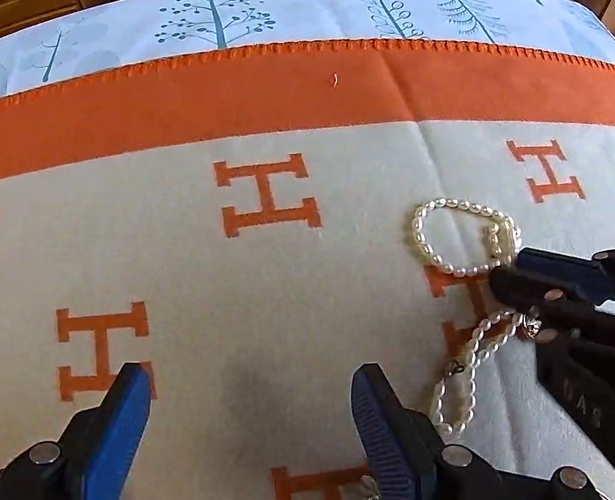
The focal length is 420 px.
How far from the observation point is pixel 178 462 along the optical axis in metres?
0.149

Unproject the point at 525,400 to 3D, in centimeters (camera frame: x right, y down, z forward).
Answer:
(10.5, 6.8, 17.0)

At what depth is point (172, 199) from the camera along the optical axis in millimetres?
199

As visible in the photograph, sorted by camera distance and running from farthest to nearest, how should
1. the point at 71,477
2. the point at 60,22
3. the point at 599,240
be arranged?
1. the point at 60,22
2. the point at 599,240
3. the point at 71,477

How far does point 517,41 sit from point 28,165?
1.211 ft

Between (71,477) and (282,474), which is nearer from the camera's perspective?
(71,477)

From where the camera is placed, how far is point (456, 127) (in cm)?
23.3

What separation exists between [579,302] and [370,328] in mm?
90

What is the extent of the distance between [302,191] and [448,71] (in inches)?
5.66

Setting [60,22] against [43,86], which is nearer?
[43,86]

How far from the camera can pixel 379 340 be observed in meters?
0.177

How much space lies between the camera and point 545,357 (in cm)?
11.2

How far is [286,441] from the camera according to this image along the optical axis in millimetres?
157

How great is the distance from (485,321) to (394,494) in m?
0.125

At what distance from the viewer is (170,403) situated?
0.521ft

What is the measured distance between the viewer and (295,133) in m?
0.220

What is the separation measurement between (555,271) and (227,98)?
197mm

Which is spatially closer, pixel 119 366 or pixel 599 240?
pixel 119 366

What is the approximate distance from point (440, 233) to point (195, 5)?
0.243 metres

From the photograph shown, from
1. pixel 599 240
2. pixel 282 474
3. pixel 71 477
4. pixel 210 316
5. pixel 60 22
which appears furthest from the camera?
pixel 60 22

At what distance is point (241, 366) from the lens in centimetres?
16.8

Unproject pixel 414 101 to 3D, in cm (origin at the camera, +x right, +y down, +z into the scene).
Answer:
(6.7, -9.0, 23.8)

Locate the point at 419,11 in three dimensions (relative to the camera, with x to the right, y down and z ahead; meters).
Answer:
(0.095, -0.189, 0.289)
